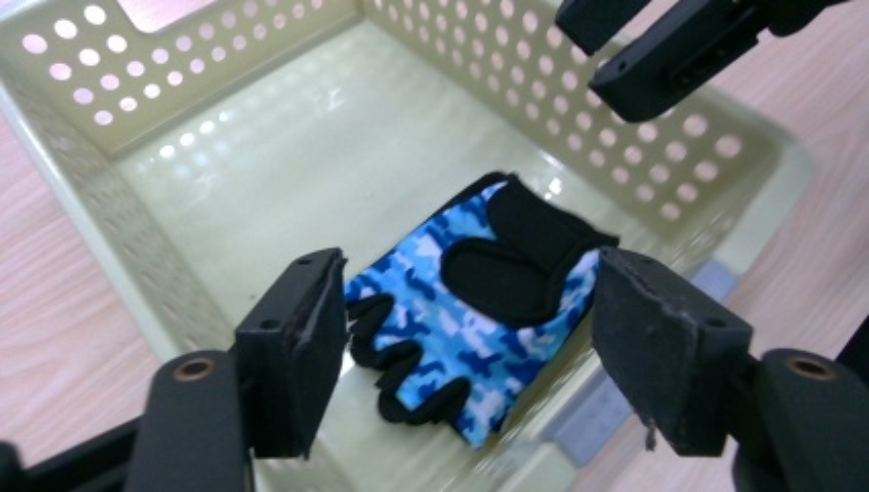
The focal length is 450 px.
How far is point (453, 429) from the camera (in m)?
0.188
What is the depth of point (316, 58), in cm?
30.1
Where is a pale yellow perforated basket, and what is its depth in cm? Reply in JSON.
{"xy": [255, 136], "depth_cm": 27.2}
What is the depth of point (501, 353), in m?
0.184
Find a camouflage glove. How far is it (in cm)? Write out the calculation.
Pixel: (468, 302)
Endpoints: (381, 410), (540, 201)
Size in the image = √((540 − 381)² + (410 − 201)²) = 263 px
Actual size ≈ 11.9 cm
Distance from the camera = focal length × actual size / size in the image = 450 × 11.9 / 263 = 20.4 cm
